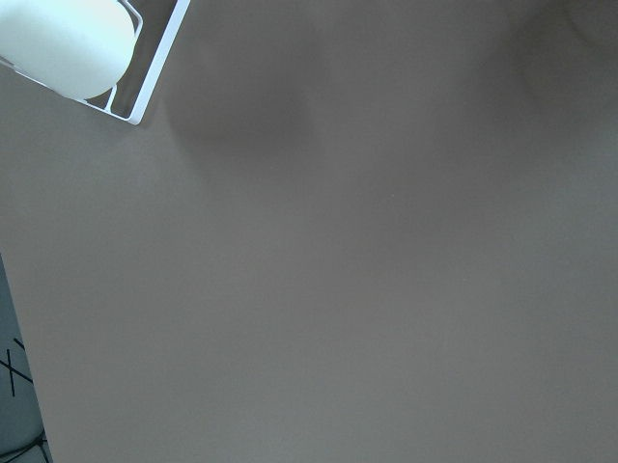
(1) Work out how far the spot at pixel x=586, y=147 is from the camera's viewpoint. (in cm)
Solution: That's 31.8 centimeters.
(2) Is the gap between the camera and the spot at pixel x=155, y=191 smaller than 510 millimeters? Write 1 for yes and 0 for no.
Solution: 1
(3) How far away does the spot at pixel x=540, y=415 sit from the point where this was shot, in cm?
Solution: Its depth is about 31.7 centimeters.
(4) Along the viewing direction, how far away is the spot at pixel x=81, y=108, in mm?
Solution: The depth is 403 millimeters.
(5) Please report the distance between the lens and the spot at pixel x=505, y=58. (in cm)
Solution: About 33.2 centimeters from the camera.
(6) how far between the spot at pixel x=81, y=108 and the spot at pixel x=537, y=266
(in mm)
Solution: 401 millimeters
